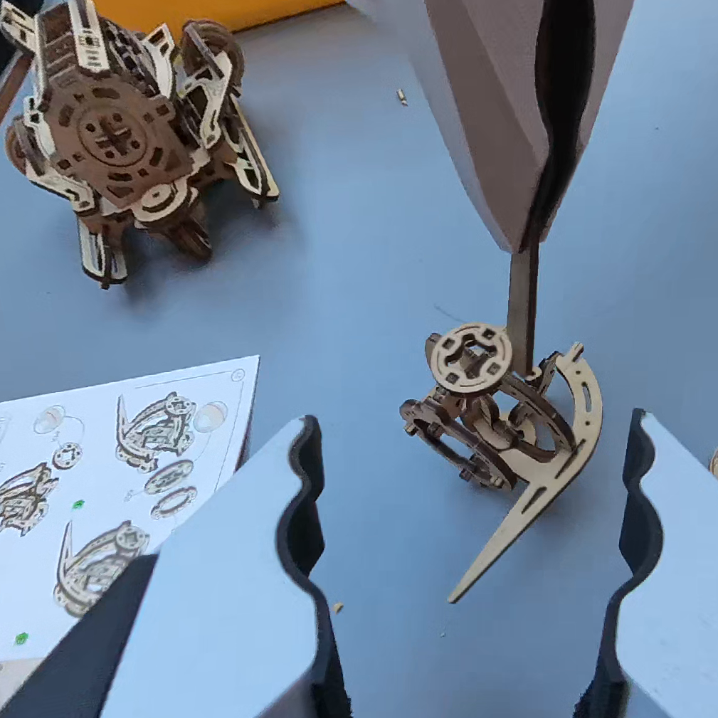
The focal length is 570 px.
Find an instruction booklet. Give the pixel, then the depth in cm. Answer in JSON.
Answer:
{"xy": [38, 524], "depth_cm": 24.2}

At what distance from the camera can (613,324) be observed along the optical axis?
0.20 m

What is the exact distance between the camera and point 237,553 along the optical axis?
0.300 ft

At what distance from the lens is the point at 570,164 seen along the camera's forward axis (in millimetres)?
126

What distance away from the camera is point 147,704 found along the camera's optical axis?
68mm

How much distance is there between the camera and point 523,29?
0.352 ft

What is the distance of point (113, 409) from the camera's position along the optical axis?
0.895 ft

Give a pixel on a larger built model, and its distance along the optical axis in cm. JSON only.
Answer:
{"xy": [127, 132], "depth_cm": 28.3}

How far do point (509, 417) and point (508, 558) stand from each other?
0.146ft

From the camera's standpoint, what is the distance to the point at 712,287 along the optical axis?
0.19 meters

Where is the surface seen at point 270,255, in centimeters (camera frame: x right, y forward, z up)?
(-3.6, 29.6, 4.4)

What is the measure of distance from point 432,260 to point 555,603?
0.15m

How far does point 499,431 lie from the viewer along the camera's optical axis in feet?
0.50

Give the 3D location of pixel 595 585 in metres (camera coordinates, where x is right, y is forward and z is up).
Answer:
(0.069, 0.149, -0.066)
